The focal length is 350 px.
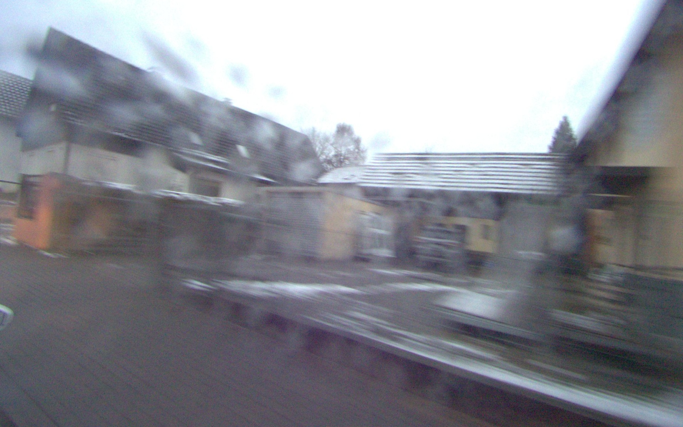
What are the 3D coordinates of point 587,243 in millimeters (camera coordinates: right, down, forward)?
(11103, 878, 15980)

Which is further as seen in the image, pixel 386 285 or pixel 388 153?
pixel 388 153

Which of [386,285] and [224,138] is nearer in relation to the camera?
[386,285]

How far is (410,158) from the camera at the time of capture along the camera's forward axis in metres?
20.7

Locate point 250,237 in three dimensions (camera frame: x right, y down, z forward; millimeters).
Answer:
(-1149, 179, 4382)

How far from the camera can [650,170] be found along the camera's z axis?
7.11m

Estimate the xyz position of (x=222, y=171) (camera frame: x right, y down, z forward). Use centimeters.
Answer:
(-653, -270, 1902)

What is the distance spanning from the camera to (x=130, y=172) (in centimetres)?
1803

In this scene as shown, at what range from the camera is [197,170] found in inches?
719

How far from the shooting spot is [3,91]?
73.6 feet

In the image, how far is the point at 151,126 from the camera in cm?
1927

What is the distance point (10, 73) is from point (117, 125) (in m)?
13.8

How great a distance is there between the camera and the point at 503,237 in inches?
800

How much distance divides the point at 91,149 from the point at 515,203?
20.9 m

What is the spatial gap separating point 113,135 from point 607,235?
70.4 feet

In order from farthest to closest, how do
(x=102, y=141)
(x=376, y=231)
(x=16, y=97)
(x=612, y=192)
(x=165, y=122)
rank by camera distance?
1. (x=16, y=97)
2. (x=165, y=122)
3. (x=102, y=141)
4. (x=376, y=231)
5. (x=612, y=192)

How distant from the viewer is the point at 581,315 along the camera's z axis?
5.29m

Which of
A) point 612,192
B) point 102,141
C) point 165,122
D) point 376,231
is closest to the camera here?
point 612,192

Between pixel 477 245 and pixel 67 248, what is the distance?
55.2 feet

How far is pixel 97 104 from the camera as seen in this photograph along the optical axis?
1740cm

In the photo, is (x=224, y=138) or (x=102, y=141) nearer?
(x=102, y=141)

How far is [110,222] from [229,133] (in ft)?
55.8

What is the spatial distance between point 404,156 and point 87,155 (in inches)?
643
